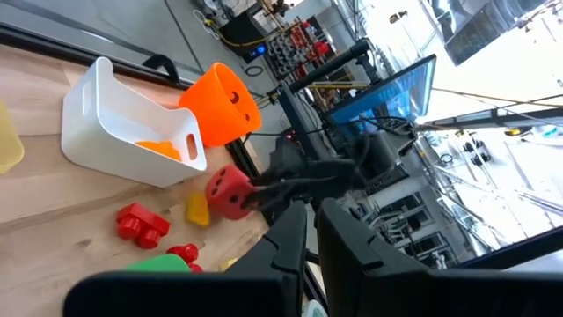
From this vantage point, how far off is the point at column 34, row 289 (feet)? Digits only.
0.9
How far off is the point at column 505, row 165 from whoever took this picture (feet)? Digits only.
13.5
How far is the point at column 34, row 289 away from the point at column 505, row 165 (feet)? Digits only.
17.0
